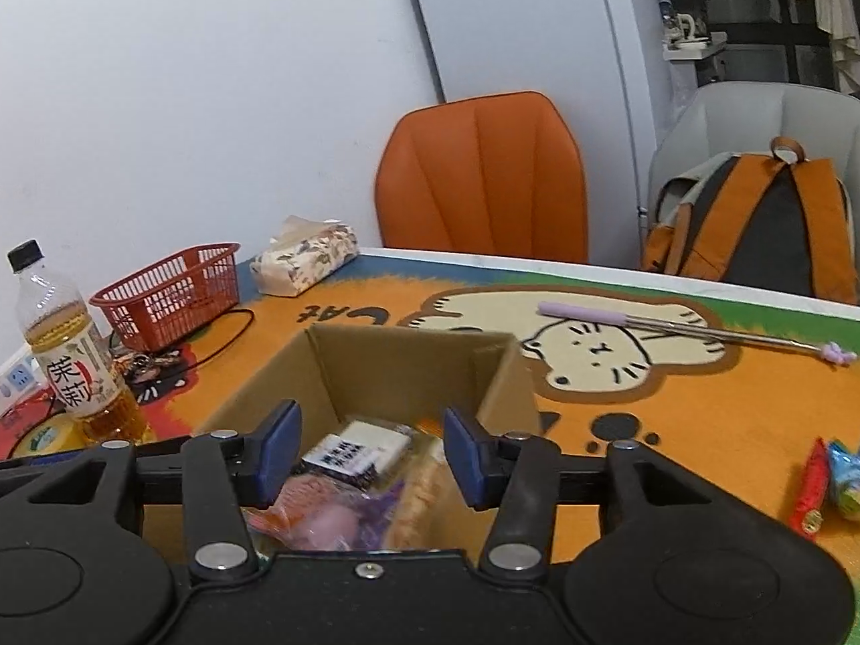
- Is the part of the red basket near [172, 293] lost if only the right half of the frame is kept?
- yes
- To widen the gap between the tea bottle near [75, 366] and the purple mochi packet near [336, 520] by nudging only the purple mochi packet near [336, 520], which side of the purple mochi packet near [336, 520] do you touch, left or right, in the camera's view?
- left
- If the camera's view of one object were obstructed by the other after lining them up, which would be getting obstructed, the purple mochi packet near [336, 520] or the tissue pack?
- the tissue pack
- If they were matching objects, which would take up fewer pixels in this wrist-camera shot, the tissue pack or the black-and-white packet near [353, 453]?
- the tissue pack
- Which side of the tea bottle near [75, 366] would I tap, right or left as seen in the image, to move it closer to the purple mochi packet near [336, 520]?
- left
